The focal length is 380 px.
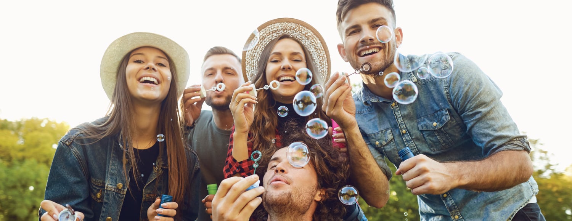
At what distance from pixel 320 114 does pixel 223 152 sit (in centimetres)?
103

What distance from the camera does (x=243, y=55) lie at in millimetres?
3873

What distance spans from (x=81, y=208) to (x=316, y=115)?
6.61 ft

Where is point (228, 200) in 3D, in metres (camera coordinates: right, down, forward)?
(-0.33, 0.53, 2.24)

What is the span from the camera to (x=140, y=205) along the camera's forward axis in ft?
10.0

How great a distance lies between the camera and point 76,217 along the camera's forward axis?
2580mm

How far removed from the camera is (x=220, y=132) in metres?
3.87

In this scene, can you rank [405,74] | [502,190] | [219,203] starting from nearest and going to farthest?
[219,203], [502,190], [405,74]

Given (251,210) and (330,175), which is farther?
(330,175)

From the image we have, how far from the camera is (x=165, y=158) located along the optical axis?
3.21 meters

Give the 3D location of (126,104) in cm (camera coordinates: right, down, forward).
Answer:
(-129, -5, 308)

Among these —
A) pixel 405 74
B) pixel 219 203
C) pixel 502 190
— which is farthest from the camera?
pixel 405 74

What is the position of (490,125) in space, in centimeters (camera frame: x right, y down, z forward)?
(145, 11, 271)

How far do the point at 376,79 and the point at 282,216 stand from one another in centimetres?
143

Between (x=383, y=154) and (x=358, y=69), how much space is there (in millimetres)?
772

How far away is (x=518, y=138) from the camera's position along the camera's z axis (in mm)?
2670

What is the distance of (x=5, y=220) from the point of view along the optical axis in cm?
1039

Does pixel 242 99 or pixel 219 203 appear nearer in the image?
pixel 219 203

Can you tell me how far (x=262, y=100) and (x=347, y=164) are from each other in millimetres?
975

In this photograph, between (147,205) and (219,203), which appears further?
(147,205)

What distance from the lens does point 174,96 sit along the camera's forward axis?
340 cm

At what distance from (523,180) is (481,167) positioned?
351 millimetres

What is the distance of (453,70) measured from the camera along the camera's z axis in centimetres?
295
